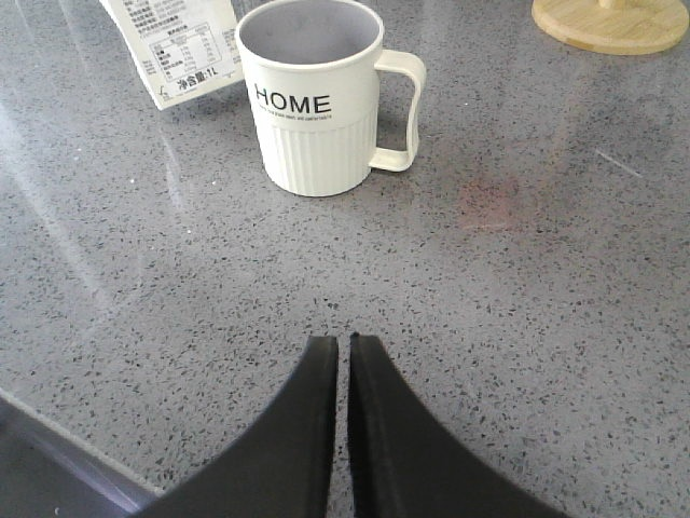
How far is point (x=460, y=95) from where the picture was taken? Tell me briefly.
It's about 0.419 m away.
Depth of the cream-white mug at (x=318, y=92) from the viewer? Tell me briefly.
Somewhere near 0.285 m.
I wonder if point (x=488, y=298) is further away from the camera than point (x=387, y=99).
No
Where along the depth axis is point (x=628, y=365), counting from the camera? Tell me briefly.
About 0.264 m.
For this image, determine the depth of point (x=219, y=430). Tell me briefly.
The camera is 0.247 m from point (x=219, y=430).
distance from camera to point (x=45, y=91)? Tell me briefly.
0.421 m.
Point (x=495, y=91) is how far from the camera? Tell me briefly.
Looks like 0.422 m.
